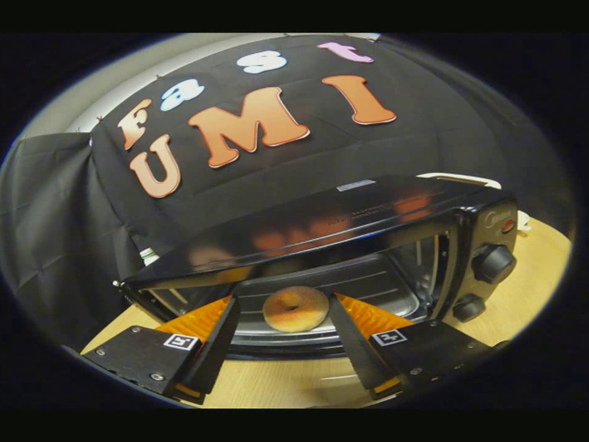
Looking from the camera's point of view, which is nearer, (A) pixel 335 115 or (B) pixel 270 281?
(B) pixel 270 281

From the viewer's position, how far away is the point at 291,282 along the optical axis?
0.289 metres

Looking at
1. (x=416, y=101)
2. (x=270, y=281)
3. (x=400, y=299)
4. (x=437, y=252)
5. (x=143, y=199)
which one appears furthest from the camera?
(x=143, y=199)

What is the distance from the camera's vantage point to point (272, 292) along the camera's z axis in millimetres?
273

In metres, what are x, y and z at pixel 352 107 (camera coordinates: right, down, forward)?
(0.215, -0.471, 0.592)

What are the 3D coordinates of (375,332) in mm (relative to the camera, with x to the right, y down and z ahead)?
(44, 66, 83)

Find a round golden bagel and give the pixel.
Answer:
(295, 309)

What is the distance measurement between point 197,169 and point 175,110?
353 millimetres

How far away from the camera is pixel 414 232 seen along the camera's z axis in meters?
0.098

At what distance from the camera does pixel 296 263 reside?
0.113 meters

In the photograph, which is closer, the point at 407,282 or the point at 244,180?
the point at 407,282

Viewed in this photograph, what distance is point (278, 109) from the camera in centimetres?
61.9

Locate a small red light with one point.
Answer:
(508, 226)

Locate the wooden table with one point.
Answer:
[522,288]

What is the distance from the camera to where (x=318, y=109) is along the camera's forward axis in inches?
23.96

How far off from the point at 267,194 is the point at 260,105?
39.4 cm

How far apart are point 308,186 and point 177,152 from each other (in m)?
0.582

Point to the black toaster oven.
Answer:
(326,215)

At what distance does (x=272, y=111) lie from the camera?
2.044 ft

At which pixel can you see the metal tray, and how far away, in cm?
[374, 284], 21.4 cm

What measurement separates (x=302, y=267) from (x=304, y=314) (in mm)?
105

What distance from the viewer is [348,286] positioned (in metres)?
0.232
